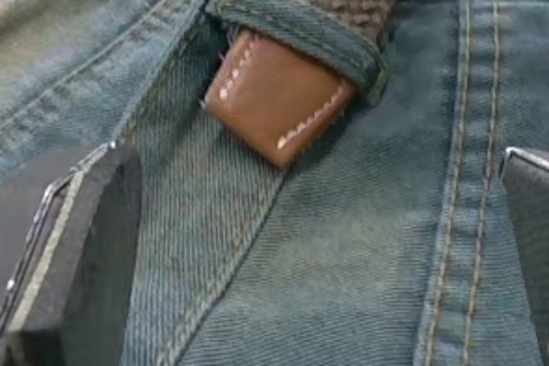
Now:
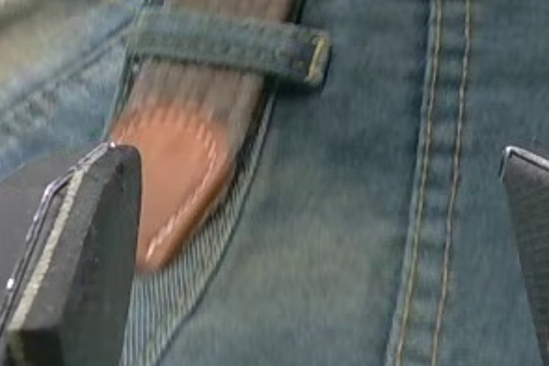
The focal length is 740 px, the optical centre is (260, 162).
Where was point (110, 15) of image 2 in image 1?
[120, 11]
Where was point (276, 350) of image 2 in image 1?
[299, 332]
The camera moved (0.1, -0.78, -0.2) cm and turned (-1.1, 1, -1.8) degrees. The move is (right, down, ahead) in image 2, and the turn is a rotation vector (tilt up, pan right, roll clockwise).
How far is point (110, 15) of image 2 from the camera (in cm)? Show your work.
Match in image 1: (120, 11)
Lens distortion: small
Without the rotation = (120, 11) rotated by (1.1, -1, 1.8) degrees = (111, -9)
Parallax in y = -9 - 15 = -24 px
Pixels from centre = -9 - 162 = -171 px
Depth = (focal length * move down - pixels from centre * move ahead) / parallax = (740 * (-0.78) - (-171) * (-0.2)) / (-24) = (-577.2 - 34.2) / (-24) = -611.4 / (-24) = 25.5 cm
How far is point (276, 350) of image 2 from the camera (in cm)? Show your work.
Match in image 1: (299, 332)
Lens distortion: small
Without the rotation = (299, 332) rotated by (1.1, -1, 1.8) degrees = (281, 318)
Parallax in y = 318 - 350 = -32 px
Pixels from centre = 318 - 162 = 156 px
Depth = (focal length * move down - pixels from centre * move ahead) / parallax = (740 * (-0.78) - 156 * (-0.2)) / (-32) = (-577.2 - (-31.2)) / (-32) = -546 / (-32) = 17.1 cm
